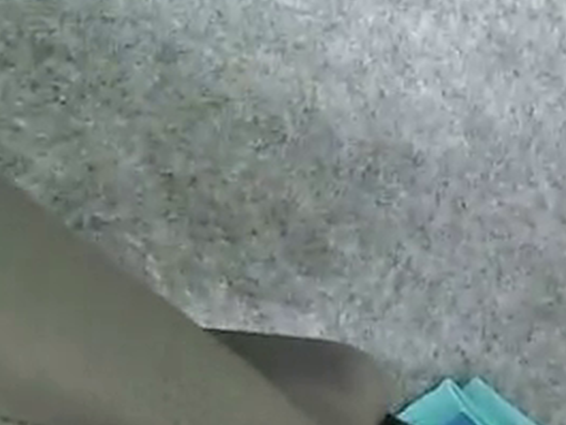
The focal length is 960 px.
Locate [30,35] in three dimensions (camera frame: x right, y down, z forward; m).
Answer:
(-0.070, -0.049, 0.287)

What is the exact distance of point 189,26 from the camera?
0.299 m

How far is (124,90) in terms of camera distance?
0.293m

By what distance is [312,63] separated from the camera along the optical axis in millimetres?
308

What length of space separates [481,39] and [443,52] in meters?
0.015

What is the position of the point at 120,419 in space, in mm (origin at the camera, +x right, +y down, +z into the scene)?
(-18, 24, 113)

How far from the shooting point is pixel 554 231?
0.332 m

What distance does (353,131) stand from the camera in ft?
1.023

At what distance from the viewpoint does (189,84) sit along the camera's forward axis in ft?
0.979

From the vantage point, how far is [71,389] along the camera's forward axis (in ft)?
0.369

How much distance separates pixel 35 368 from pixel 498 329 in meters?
0.238

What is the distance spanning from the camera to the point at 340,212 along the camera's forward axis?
31.0 centimetres

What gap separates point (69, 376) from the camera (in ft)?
0.368

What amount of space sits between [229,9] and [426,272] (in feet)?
0.341

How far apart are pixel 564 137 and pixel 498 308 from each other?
0.065m

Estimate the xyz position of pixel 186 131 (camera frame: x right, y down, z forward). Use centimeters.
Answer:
(-2.8, -2.4, 29.8)

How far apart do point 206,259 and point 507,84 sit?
11.9 cm
